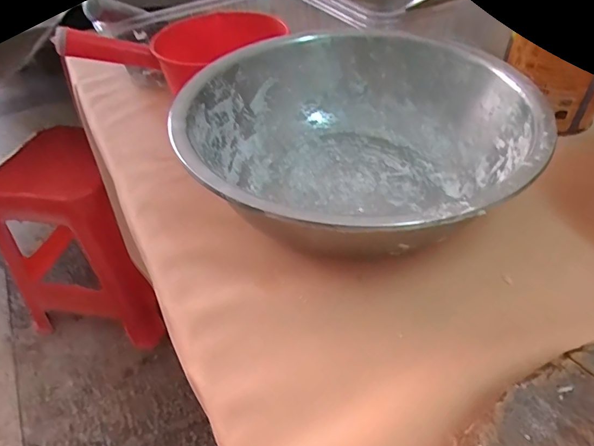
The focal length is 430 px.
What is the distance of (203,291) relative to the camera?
1.278 ft

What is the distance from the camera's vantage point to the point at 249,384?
324 mm

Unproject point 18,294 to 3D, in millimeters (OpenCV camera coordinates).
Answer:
(-831, 212, 1278)

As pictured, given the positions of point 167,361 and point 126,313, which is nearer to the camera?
point 167,361

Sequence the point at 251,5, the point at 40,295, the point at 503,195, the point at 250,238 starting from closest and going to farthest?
the point at 503,195
the point at 250,238
the point at 251,5
the point at 40,295

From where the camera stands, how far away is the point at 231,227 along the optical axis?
43.4cm

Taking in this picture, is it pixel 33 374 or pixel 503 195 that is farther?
pixel 33 374

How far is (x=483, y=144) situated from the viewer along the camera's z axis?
464 millimetres

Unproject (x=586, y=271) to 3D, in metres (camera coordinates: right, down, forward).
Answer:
(0.266, 0.044, 0.397)

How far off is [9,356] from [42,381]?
0.120 meters

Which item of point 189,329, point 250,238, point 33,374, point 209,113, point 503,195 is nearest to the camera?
point 503,195

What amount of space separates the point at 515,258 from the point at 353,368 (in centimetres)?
18.7

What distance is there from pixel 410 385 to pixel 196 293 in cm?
19.8

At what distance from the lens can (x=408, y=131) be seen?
0.539 meters

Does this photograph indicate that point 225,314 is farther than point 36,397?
No

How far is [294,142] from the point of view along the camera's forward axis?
1.790 feet

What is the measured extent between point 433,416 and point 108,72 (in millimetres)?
655

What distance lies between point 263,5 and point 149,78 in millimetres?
219

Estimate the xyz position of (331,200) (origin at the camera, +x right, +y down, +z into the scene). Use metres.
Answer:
(0.038, -0.024, 0.468)

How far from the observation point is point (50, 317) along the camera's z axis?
1.219 meters

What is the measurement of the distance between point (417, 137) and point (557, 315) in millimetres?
261

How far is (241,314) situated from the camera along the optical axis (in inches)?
14.56

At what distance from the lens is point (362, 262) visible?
38.7cm
